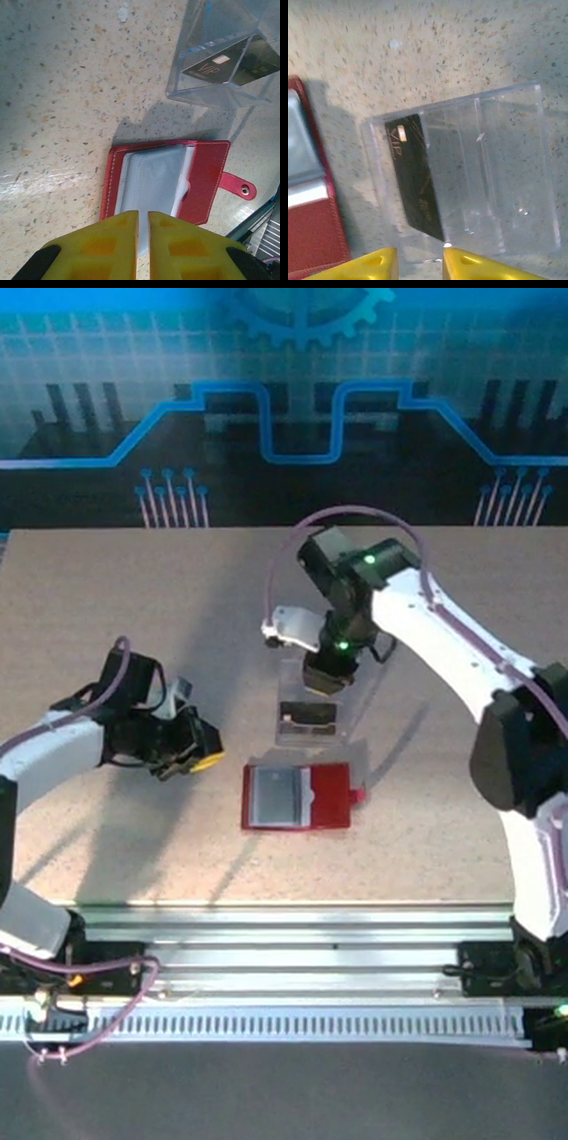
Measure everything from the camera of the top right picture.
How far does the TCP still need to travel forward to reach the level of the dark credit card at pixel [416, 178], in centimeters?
8.8 centimeters
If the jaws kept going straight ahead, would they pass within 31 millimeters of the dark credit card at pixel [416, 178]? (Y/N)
Y
